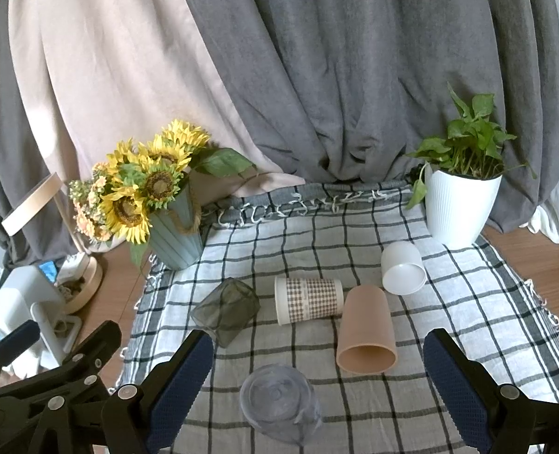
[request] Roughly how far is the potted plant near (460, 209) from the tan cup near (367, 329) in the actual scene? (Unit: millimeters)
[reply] 249 mm.
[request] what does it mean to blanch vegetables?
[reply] Boil briefly, then chill in ice water
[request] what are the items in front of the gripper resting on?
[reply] They're on a checked cloth with a fringed edge, laid over a wooden surface.
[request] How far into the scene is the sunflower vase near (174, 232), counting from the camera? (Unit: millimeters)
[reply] 488 mm.
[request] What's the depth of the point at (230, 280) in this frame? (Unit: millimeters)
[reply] 422 mm.
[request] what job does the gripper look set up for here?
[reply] Probably picking up or sorting cups
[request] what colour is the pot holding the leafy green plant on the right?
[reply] The pot is white.
